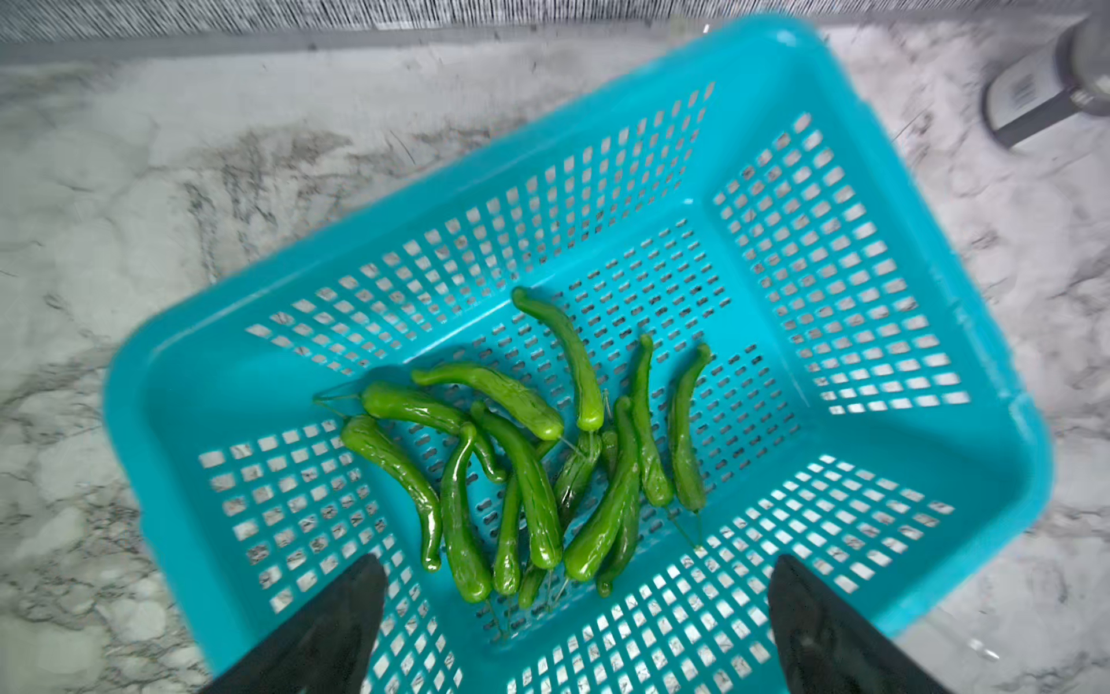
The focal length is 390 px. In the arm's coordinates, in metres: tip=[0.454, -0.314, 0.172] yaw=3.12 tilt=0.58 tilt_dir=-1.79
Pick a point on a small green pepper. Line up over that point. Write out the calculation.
Small green pepper: at (514, 396)
Spot straight below the gripper: (535, 468)
Offset right in the picture ≈ -0.013 m
Offset up in the picture ≈ 0.039 m
Picture right, in the arm's axes = (cos(yaw), sin(yaw)) = (cos(3.12), sin(3.12)) = (-1.000, 0.022)
Picture up, in the arm's axes = (-sin(yaw), cos(yaw)) = (-0.022, -1.000)
Move = offset right × picture right + offset up × picture up = -0.013 × (-1.000, 0.022) + 0.039 × (-0.022, -1.000) = (0.012, -0.039) m
Target = tip + move = (0.454, -0.314) + (0.012, -0.039) = (0.466, -0.353) m
Distance to move = √(0.012² + (-0.039)²) = 0.041 m
Lined up before moving (within 0.02 m)? 0.041 ≥ 0.02, so no
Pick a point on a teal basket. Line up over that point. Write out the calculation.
Teal basket: at (707, 208)
Spot straight below the gripper: (535, 468)
Offset right in the picture ≈ 0.125 m
Offset up in the picture ≈ 0.167 m
Picture right, in the arm's axes = (cos(yaw), sin(yaw)) = (cos(3.12), sin(3.12)) = (-1.000, 0.022)
Picture up, in the arm's axes = (-sin(yaw), cos(yaw)) = (-0.022, -1.000)
Move = offset right × picture right + offset up × picture up = 0.125 × (-1.000, 0.022) + 0.167 × (-0.022, -1.000) = (-0.129, -0.164) m
Target = tip + move = (0.454, -0.314) + (-0.129, -0.164) = (0.325, -0.478) m
Distance to move = √((-0.129)² + (-0.164)²) = 0.209 m
Lined up before moving (within 0.02 m)? 0.209 ≥ 0.02, so no
